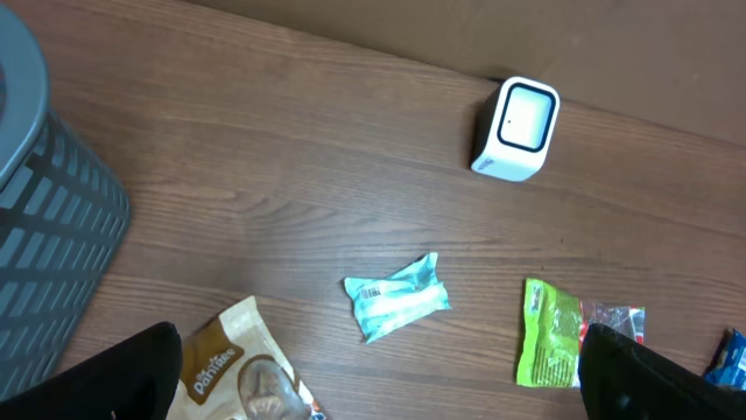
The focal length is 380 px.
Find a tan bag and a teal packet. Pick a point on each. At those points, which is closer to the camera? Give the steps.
Tan bag: pixel (239, 384), depth ≈ 40.4 cm
Teal packet: pixel (394, 299), depth ≈ 49.0 cm
Comparison: 40.4 < 49.0
Closer: tan bag
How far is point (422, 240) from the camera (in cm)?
52.6
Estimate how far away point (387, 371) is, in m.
0.48
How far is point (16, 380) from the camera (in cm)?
33.6
